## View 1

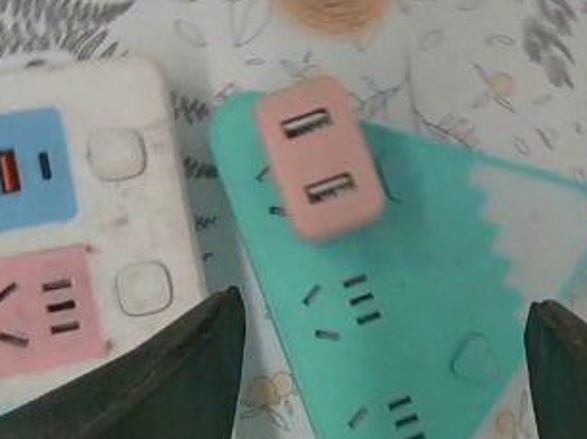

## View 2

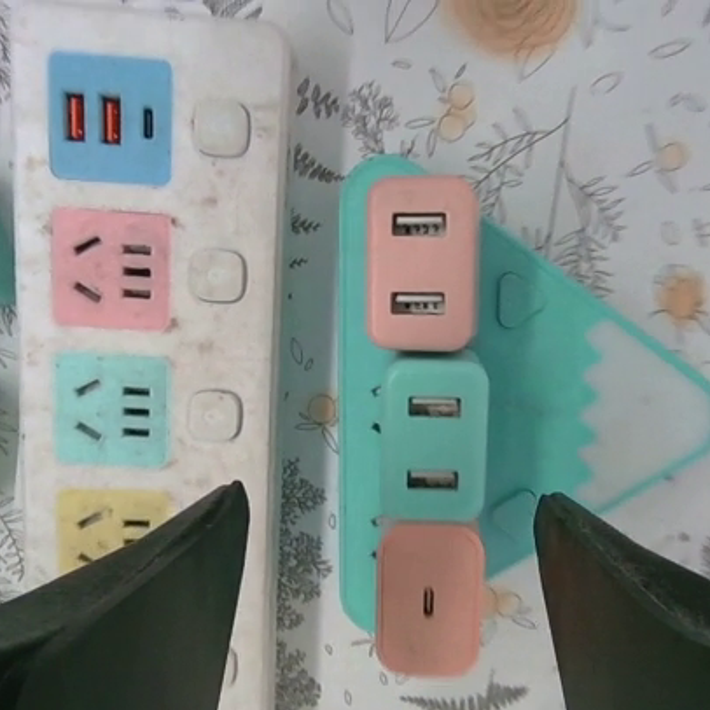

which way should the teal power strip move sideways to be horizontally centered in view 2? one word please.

Left

